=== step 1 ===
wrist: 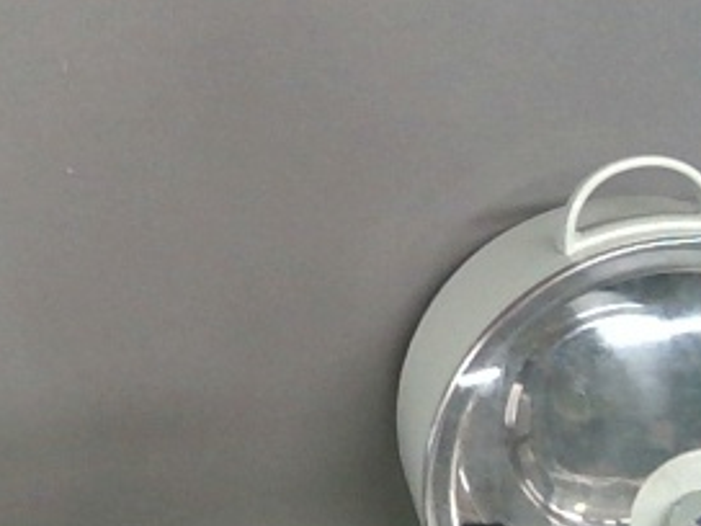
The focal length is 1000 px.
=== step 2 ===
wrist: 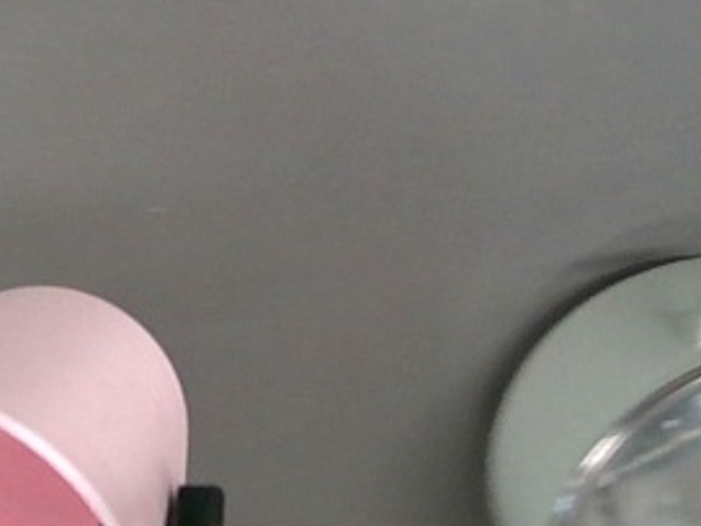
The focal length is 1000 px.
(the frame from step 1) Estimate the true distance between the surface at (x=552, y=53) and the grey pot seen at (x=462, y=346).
Looks like 190 millimetres.

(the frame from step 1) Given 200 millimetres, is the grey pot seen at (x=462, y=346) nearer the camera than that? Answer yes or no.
No

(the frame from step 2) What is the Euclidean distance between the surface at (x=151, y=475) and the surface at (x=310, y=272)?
Looks like 416 millimetres.

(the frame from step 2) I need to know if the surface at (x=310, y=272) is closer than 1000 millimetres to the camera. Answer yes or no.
Yes

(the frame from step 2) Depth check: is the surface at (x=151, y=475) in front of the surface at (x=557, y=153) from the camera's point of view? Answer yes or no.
Yes

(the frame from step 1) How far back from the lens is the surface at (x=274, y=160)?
It's roughly 576 millimetres from the lens.

